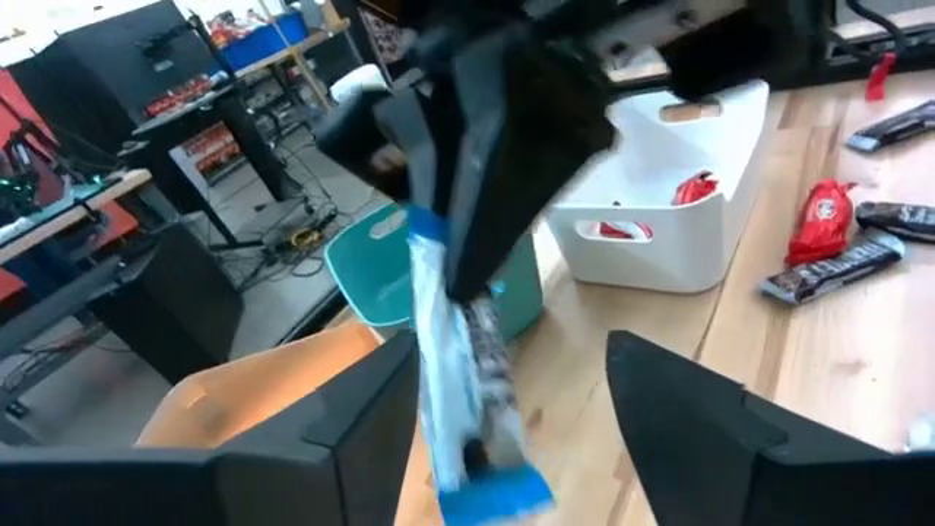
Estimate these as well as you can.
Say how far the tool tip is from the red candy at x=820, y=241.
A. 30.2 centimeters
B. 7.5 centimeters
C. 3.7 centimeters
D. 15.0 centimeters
A
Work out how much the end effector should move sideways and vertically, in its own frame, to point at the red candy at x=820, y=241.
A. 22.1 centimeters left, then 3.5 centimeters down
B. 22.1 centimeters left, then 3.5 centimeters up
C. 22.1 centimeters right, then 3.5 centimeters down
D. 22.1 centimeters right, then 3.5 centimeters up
C
